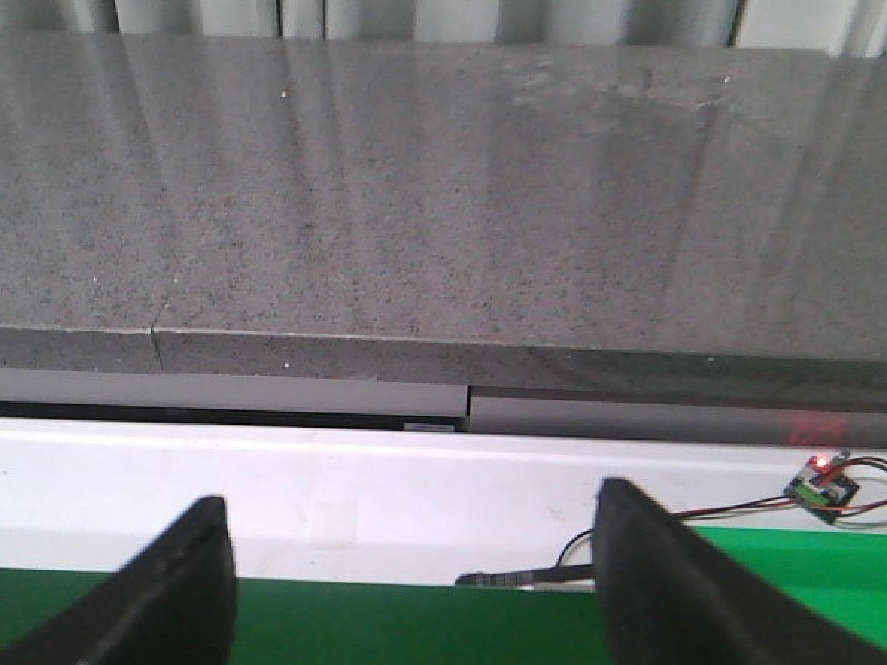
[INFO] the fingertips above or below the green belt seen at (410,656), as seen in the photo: above
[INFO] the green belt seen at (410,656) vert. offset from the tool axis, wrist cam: 19.7 cm down
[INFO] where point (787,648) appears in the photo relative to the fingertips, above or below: below
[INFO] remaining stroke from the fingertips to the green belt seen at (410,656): 18.3 cm
